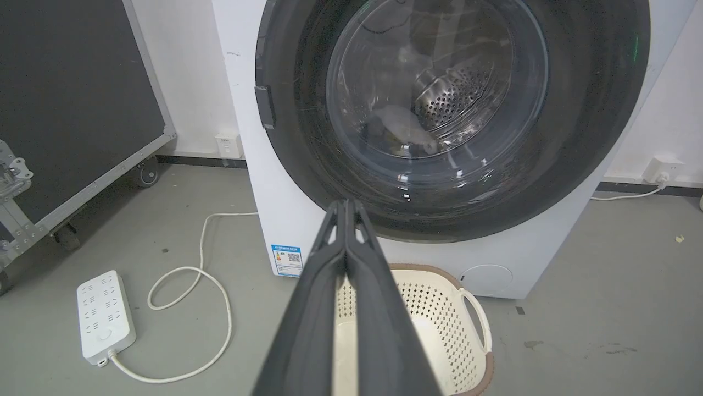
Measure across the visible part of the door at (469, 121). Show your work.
Physical span ~ 48.6 cm
Edge pixels: (262, 121), (626, 121)
Span in pixels = 626 - 262 = 364 px
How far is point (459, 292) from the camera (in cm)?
50.7
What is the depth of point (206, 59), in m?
0.946
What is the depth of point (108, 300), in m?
0.626
